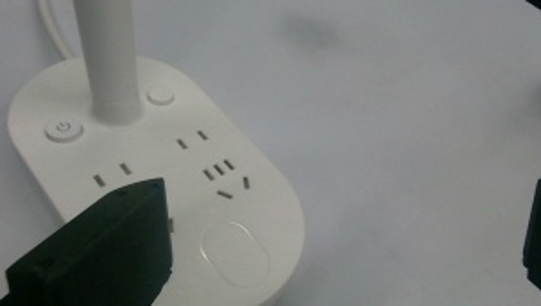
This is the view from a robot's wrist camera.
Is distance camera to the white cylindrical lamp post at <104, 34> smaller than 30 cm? yes
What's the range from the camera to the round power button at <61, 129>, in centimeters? 20.2
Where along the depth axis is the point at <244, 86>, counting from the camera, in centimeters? 30.1
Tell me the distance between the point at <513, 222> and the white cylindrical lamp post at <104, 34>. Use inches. 11.0
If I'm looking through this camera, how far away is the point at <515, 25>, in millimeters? 468
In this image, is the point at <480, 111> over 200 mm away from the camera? yes
